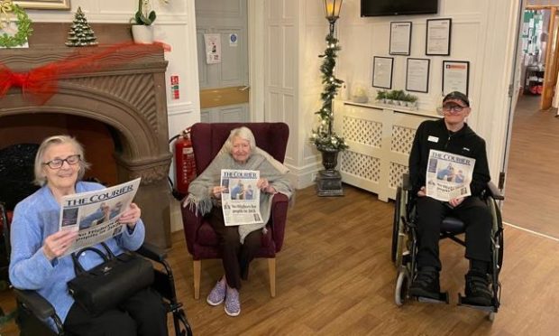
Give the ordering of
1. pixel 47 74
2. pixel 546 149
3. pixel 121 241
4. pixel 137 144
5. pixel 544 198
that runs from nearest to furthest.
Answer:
1. pixel 121 241
2. pixel 47 74
3. pixel 137 144
4. pixel 544 198
5. pixel 546 149

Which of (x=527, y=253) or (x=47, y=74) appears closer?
(x=47, y=74)

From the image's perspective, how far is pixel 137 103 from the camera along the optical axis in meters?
3.05

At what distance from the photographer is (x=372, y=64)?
4.45 m

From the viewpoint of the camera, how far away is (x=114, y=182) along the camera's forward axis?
354cm

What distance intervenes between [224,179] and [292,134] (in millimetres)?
2111

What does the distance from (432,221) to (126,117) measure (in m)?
2.00

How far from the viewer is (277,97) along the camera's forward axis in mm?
4758

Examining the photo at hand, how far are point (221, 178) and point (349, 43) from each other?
8.28 feet

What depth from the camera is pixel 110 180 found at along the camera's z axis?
3.56m

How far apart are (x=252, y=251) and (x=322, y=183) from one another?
79.3 inches

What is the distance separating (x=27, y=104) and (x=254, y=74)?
8.31ft

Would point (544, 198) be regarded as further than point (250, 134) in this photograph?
Yes

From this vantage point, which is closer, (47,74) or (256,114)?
(47,74)

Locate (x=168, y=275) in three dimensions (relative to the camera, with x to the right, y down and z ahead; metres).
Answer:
(-0.49, 0.48, 2.07)

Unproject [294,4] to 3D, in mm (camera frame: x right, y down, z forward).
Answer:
(138, -1508, 4320)

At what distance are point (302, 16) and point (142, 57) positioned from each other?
183 centimetres

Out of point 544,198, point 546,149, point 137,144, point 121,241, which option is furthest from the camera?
point 546,149

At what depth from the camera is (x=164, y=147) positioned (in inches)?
129

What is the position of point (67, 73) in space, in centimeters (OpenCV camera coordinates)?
(-123, -55, 271)

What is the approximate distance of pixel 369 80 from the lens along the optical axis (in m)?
4.52

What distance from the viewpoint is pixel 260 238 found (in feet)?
8.80

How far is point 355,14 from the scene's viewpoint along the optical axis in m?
4.51
